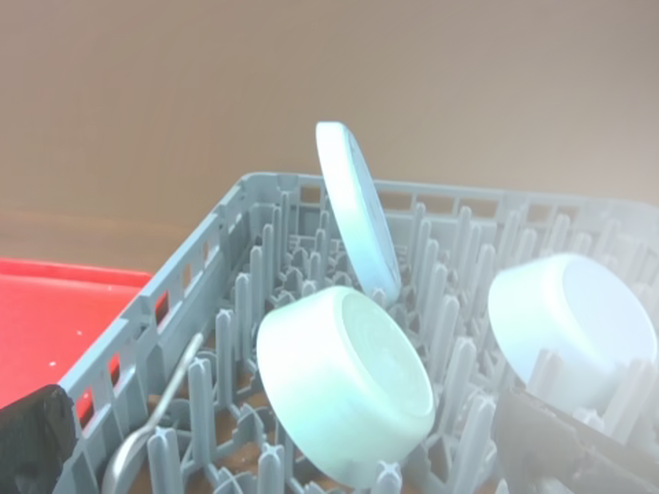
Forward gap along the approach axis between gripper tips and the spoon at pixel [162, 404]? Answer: 0.159 m more.
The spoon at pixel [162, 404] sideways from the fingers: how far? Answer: From here, 0.083 m to the left.
